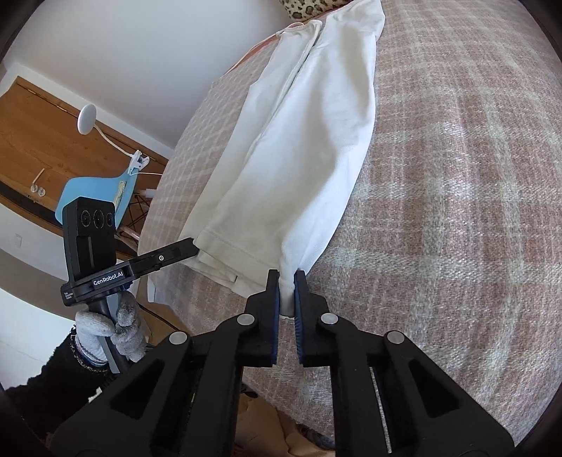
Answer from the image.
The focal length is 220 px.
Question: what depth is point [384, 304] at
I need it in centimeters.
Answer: about 10.3 centimeters

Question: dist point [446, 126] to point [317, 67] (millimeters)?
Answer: about 166 millimeters

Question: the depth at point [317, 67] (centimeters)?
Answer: about 20.1 centimeters

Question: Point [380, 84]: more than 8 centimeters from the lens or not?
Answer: yes

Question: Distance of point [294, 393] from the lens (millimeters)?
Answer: about 116 millimeters

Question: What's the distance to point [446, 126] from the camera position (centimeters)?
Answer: about 10.1 centimeters

